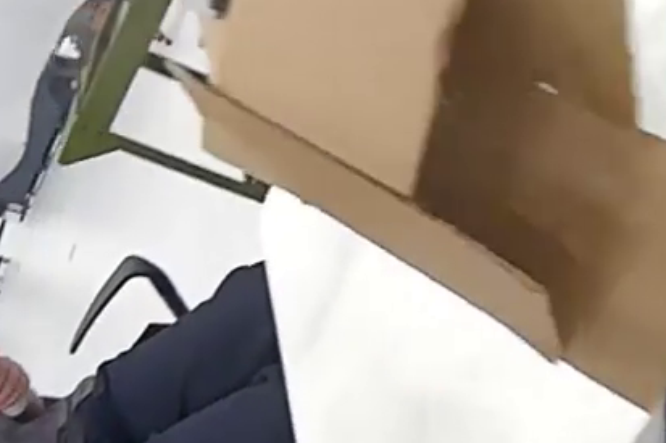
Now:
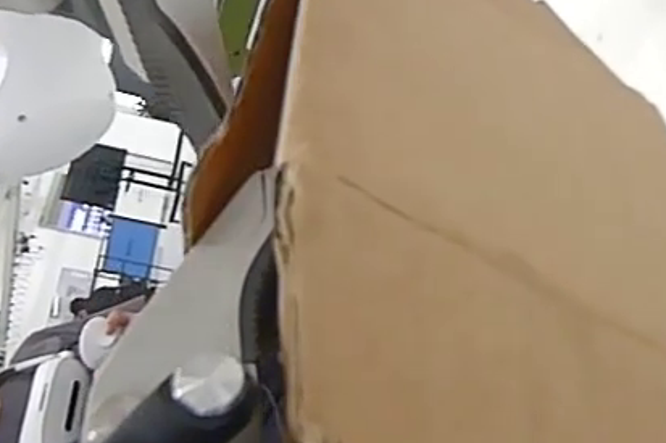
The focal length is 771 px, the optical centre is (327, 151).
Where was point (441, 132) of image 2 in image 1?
[370, 70]
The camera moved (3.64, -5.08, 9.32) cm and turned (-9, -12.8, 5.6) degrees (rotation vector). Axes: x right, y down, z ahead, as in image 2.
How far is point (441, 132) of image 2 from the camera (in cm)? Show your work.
Match in image 1: (370, 70)
Lens distortion: small
Corrected for the turn = (370, 70) rotated by (9, 12.8, -5.6) degrees = (537, -74)
Shift in y = -74 - 132 = -206 px
Pixels from centre = -74 - 151 = -225 px
Depth = (focal length * move down - pixels from centre * move ahead) / shift = (771 * (-5.08) - (-225) * 9.32) / (-206) = (-3916.68 - (-2097)) / (-206) = -1819.68 / (-206) = 8.8 cm
